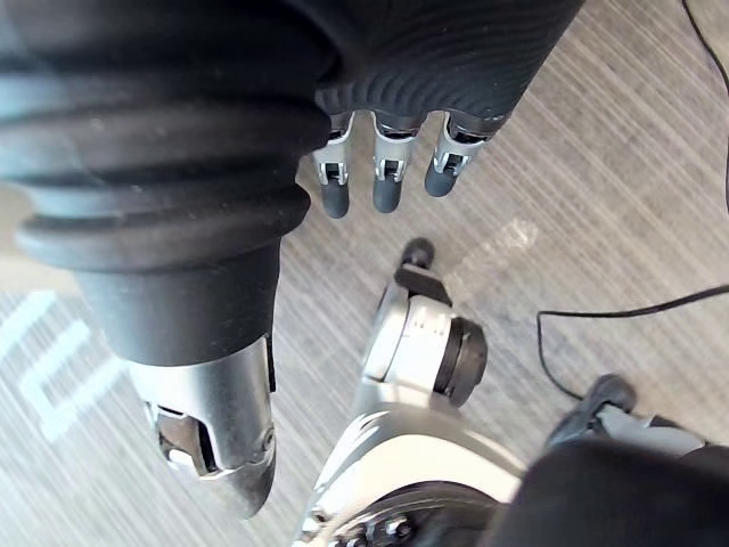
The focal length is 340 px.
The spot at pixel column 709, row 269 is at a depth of 513 millimeters.
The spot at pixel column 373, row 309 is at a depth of 595 millimeters.
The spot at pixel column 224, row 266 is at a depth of 60 millimeters.
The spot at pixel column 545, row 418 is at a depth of 554 millimeters.
